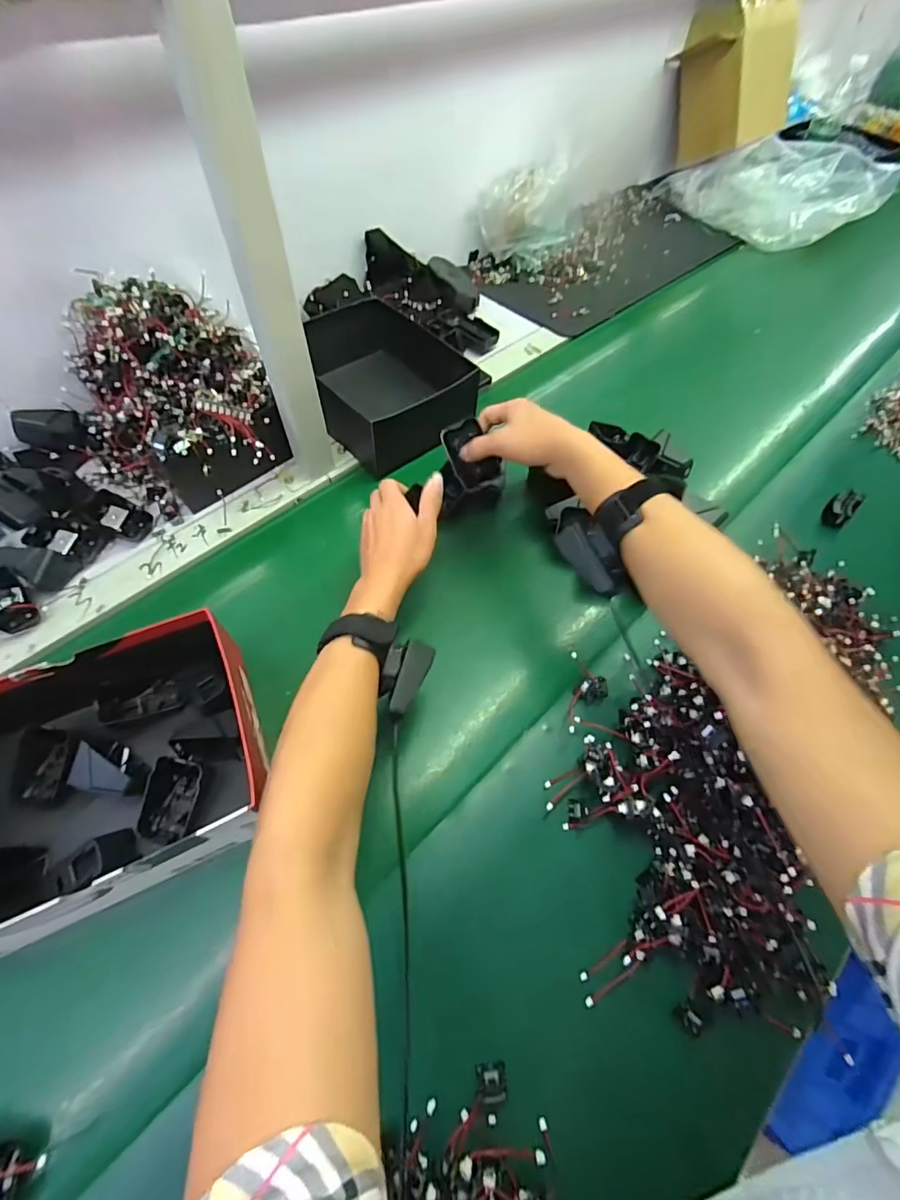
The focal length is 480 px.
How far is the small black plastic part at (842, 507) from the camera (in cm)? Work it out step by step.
Opposite edges: (855, 491), (825, 528)
Actual span ≈ 6.0 cm
Span in the image = sqrt((855 - 825)^2 + (528 - 491)^2) = 48 px
Distance from the camera = focal length * actual span / span in the image = 480 * 6.0 / 48 = 60.0 cm
